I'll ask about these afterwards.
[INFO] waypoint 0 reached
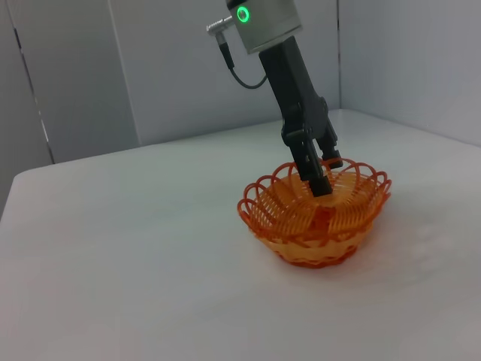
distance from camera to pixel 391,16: 0.718m
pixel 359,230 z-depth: 0.366m
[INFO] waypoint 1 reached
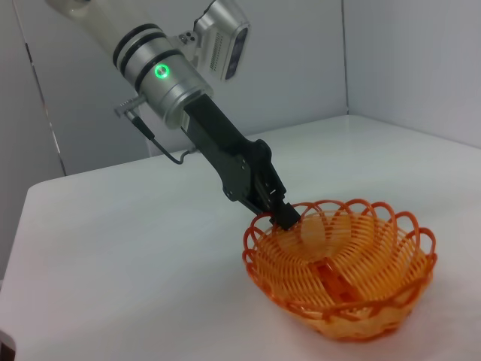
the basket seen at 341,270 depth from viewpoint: 0.365m
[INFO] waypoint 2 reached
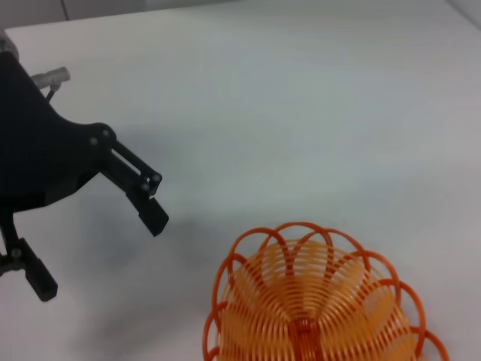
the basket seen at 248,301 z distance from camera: 0.288m
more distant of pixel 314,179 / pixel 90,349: pixel 314,179
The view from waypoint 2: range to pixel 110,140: 0.278m
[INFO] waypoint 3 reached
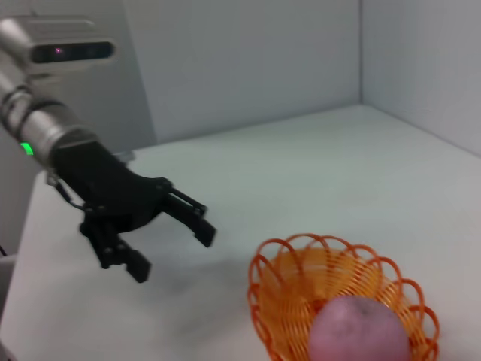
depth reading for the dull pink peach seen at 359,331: 0.287m
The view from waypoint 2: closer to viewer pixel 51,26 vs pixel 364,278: pixel 364,278
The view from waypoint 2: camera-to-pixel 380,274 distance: 0.288m
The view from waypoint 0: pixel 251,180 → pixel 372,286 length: 0.264m
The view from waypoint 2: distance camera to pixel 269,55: 0.541m
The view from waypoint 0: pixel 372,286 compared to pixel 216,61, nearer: pixel 372,286
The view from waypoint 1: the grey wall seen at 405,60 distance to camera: 0.722m
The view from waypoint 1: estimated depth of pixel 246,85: 0.843m
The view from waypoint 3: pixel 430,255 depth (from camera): 0.443m
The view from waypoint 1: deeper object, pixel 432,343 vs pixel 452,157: pixel 452,157
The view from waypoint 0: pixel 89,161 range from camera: 0.751m
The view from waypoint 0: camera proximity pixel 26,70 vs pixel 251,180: pixel 251,180
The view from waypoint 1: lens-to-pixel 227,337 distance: 0.323m
